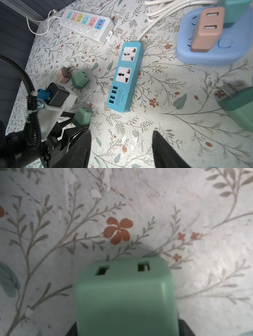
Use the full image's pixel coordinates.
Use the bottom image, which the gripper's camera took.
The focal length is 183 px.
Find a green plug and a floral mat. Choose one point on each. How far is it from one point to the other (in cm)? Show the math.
Green plug: at (124, 309), depth: about 7.1 cm
Floral mat: at (234, 261), depth: about 9.0 cm
Offset across the image: about 5.5 cm
Depth offset = 9.0 - 7.1 = 1.9 cm
Straight-line distance = sqrt(offset across the image^2 + depth offset^2) = sqrt(5.5^2 + 1.9^2) = 5.8 cm
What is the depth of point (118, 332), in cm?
7.2
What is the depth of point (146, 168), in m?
0.085
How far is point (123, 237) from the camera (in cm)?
9.1
